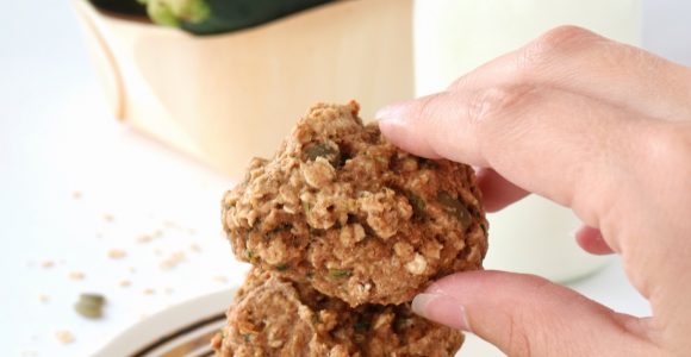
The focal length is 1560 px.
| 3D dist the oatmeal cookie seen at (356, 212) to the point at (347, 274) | 1.5 cm |
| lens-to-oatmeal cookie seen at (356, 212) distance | 35.6 cm |
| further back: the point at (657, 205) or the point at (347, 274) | the point at (347, 274) |
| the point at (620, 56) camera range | 34.7 cm |
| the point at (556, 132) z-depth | 32.1 cm |
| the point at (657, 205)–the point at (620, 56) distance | 5.2 cm |
